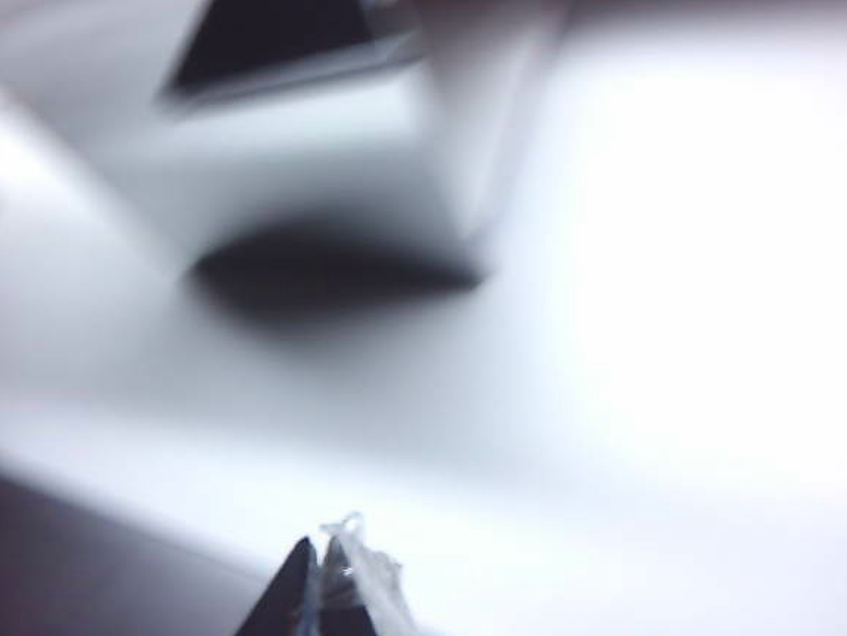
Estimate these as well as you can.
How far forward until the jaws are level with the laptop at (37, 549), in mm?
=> 155 mm
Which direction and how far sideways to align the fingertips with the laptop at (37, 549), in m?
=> left: 0.171 m
